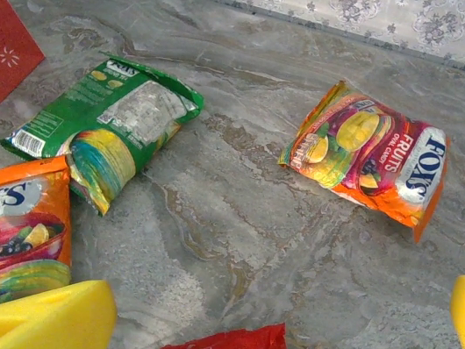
Question: How far is it from the green packet near (113, 125) over to the orange-yellow packet near (367, 156), in centimeters?
Answer: 23.5 cm.

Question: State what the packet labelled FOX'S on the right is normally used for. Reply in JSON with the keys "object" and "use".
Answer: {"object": "FOX'S packet", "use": "holding fruit-flavoured candy"}

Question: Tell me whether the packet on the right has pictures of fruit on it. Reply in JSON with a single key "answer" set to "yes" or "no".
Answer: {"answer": "yes"}

Question: Measure longest side of the orange-yellow packet near (367, 156). I need it in centimeters.
Answer: 15.1 cm.

Question: Range to the green packet near (113, 125), in centimeters?
Answer: 30.7 cm.

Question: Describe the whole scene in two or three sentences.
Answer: Several colourful packets lie on a grey, marble-patterned surface, including a green one and orange ones with fruit pictures. Part of a red item shows at the bottom edge, and another red item with a white design is in the top left corner. Yellow gripper fingers show at the bottom left and right edge, and a pale floral-patterned material is at the top right.

